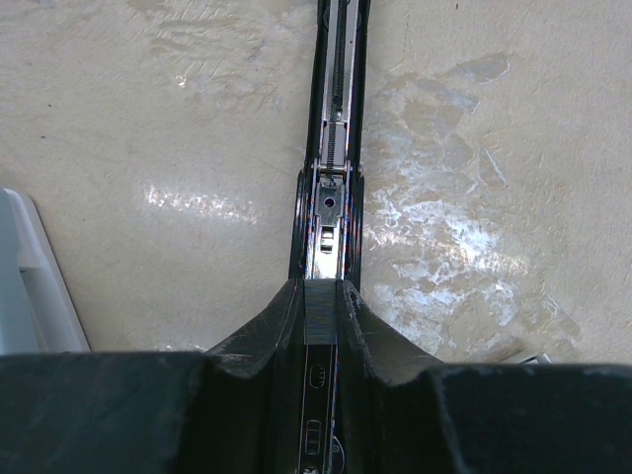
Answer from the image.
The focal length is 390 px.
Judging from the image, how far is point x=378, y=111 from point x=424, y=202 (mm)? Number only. 52
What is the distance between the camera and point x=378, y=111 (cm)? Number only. 19.5
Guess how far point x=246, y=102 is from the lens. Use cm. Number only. 19.6
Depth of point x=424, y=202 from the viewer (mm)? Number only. 190
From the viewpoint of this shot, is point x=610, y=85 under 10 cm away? No.
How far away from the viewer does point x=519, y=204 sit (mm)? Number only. 189
